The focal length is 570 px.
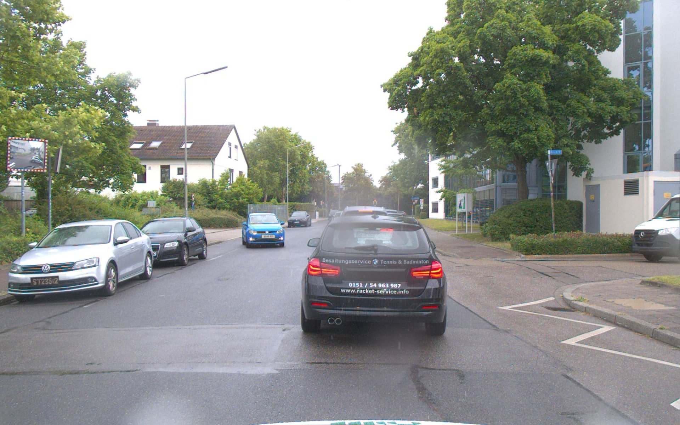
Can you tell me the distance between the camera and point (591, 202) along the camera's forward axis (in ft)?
88.0

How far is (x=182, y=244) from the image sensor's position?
16554mm

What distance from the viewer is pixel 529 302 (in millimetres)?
10384

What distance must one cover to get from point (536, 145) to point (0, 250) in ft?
64.0

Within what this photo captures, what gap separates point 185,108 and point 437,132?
14.0 m

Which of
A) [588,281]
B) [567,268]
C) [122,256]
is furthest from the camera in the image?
[567,268]

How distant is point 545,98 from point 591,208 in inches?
254

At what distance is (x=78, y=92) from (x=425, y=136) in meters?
17.0

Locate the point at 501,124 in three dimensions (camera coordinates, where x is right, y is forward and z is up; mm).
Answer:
(6495, 23801, 3373)

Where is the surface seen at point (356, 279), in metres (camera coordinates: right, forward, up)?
(0.12, 6.06, -0.72)

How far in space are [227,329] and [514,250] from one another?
16212 millimetres

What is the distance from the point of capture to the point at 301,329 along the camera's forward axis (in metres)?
6.12

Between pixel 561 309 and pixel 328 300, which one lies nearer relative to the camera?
pixel 328 300

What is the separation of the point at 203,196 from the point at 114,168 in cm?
2400

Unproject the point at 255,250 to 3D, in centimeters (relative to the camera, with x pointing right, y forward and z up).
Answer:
(-362, 2288, -159)

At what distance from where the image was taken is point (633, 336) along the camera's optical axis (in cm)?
754

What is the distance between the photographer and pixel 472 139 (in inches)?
1045

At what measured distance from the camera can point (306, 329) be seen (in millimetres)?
6100

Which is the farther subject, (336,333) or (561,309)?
(561,309)

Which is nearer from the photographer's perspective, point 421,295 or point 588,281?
point 421,295

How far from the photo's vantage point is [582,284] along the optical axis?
1291 cm

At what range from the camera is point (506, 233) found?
26965 millimetres

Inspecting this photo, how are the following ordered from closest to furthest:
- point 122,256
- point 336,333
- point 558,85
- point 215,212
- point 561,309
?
point 336,333 → point 561,309 → point 122,256 → point 558,85 → point 215,212
